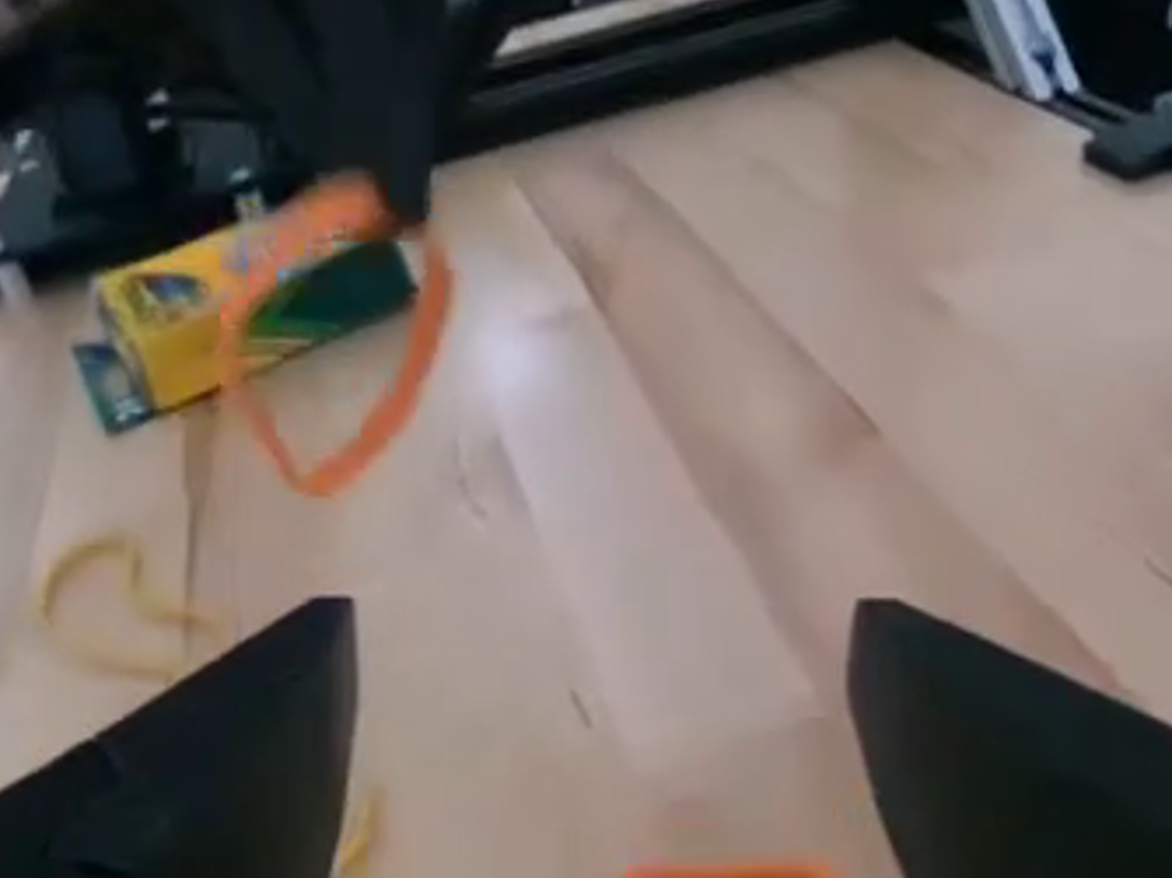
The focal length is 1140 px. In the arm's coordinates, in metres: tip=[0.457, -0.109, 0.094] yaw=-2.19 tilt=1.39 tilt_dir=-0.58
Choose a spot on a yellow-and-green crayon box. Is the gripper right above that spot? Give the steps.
Yellow-and-green crayon box: at (222, 313)
Where the gripper would land: below the image
Error right in the image: about -0.120 m
Error up in the image: about 0.261 m
Image right, in the arm's axes = (cos(yaw), sin(yaw)) = (cos(-2.19), sin(-2.19)) = (-0.580, -0.814)
Image up, in the arm's axes = (-sin(yaw), cos(yaw)) = (0.814, -0.580)
Move = error right * image right + error up * image up = -0.120 * (-0.580, -0.814) + 0.261 * (0.814, -0.580) = (0.282, -0.054) m
Target = tip + move = (0.457, -0.109) + (0.282, -0.054) = (0.739, -0.163) m
Distance to move = sqrt(0.282^2 + (-0.054)^2) = 0.287 m
Lined up (within 0.02 m)? 0.287 >= 0.02, so no
